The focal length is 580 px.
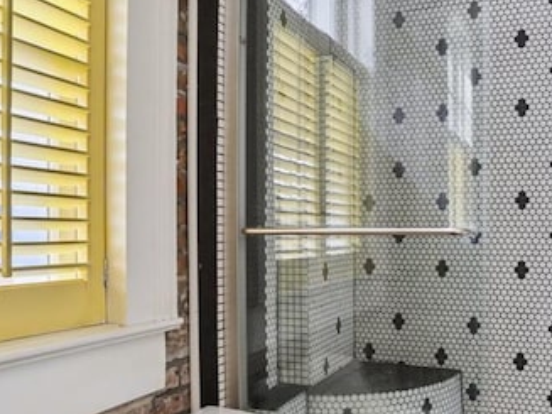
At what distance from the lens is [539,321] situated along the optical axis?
215 centimetres

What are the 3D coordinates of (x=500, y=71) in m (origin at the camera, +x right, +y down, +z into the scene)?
(0.91, -0.55, 2.27)

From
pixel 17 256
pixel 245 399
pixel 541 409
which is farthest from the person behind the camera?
pixel 541 409

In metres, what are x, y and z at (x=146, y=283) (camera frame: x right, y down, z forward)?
(-0.31, 0.19, 1.48)

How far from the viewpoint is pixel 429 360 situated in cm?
173

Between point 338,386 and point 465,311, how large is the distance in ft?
1.53

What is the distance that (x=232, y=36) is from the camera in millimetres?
1835

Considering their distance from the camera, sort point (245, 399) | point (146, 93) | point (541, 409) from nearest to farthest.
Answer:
point (146, 93), point (245, 399), point (541, 409)

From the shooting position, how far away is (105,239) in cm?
146

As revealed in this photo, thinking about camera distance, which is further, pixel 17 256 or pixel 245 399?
pixel 245 399

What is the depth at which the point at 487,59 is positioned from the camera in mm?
1732

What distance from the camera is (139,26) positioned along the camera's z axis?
1.50 m

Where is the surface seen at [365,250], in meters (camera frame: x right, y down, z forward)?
(0.28, 0.14, 1.75)

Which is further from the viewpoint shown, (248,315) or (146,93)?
(248,315)

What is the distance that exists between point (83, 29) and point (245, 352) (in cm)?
100

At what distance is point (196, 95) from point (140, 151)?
303 mm

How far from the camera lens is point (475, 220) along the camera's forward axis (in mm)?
1640

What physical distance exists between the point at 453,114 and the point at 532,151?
72cm

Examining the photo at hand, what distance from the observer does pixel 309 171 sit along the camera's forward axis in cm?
183

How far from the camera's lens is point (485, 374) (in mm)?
1968

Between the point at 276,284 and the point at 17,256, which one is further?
the point at 276,284

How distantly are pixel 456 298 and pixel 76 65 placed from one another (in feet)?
3.91

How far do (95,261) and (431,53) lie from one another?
1.09 metres
